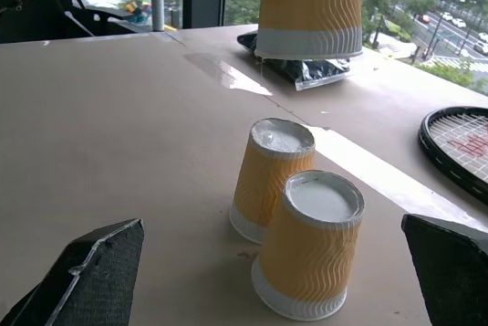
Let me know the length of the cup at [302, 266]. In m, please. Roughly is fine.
0.10 m.
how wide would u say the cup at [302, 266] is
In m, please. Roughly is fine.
0.06 m.
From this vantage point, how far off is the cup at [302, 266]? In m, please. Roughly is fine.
0.22 m.
